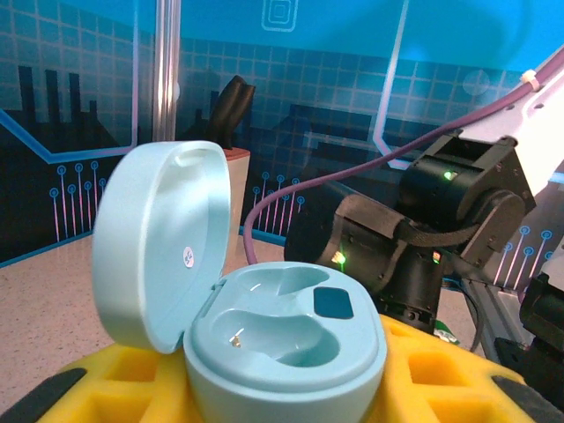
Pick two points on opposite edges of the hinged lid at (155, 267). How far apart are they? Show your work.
Physical span ~ 3.6 cm
Edges: (142, 346), (176, 142)
Span in pixels = sqrt((176 - 142)**2 + (346 - 142)**2) = 207 px
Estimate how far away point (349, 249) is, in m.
0.219
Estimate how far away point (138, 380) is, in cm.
6.7
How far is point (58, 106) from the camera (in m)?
0.589
